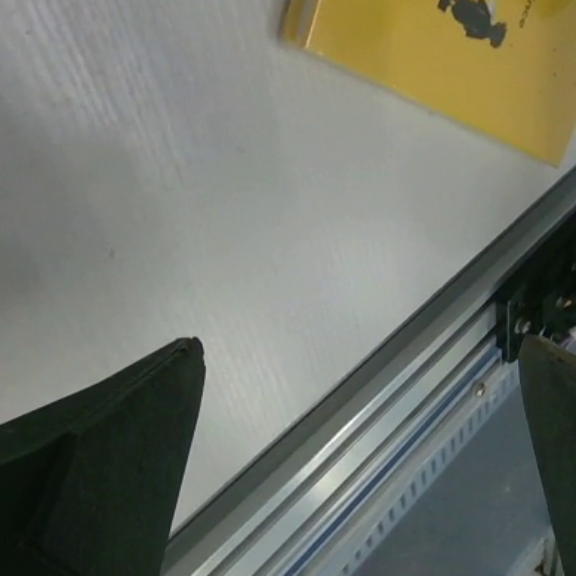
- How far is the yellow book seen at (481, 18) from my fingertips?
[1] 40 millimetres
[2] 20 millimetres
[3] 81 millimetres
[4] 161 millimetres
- 4
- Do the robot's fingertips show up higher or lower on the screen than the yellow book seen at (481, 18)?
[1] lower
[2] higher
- 1
